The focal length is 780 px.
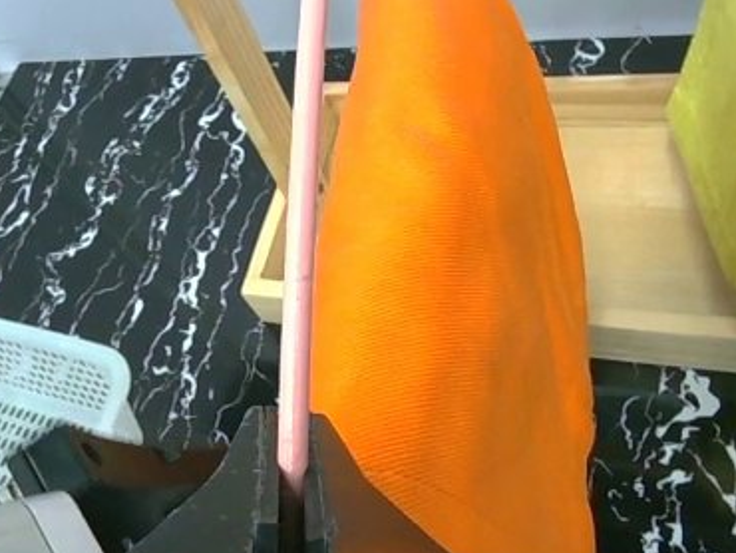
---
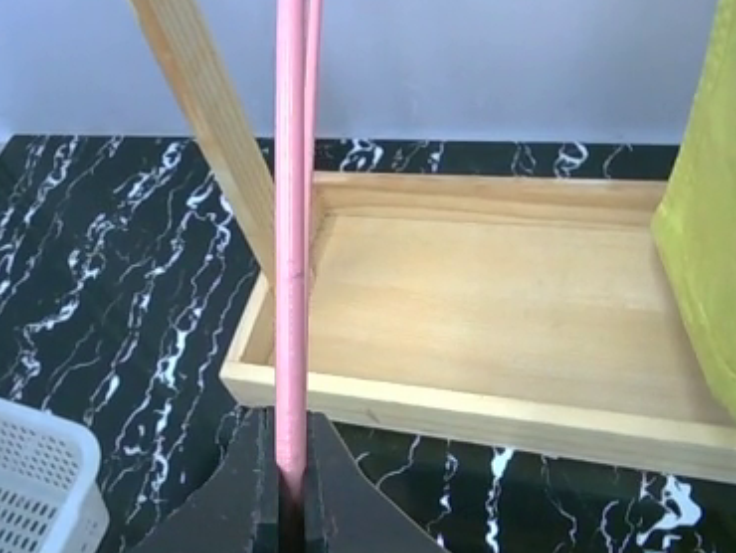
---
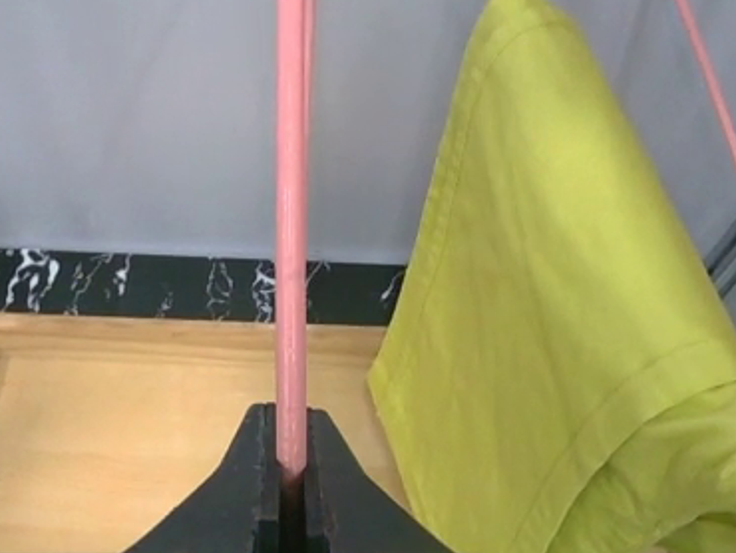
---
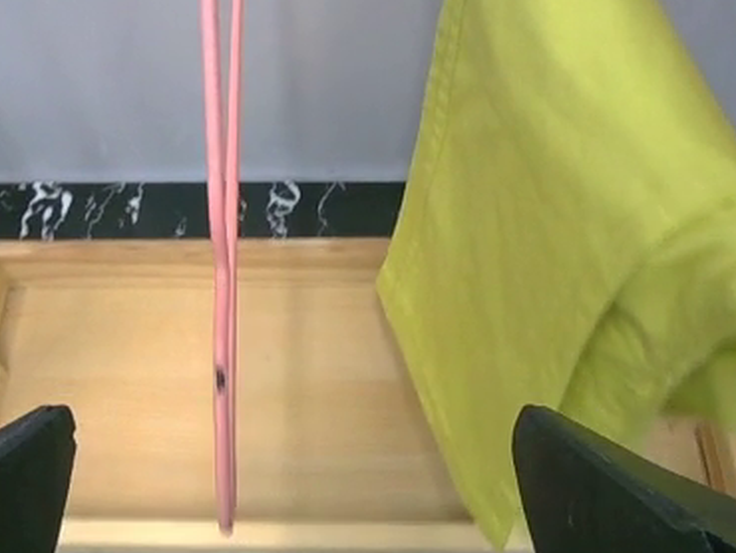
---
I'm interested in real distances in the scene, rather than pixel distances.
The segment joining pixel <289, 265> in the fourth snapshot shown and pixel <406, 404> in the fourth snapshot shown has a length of 5.6 inches.
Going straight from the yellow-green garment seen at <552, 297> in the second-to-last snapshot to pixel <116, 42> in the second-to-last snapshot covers 13.9 inches.
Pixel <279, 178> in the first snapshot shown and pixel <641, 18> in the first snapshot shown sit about 14.6 inches from each other.
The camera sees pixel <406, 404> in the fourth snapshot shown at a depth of 23.0 inches.
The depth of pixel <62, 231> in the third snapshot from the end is 34.7 inches.
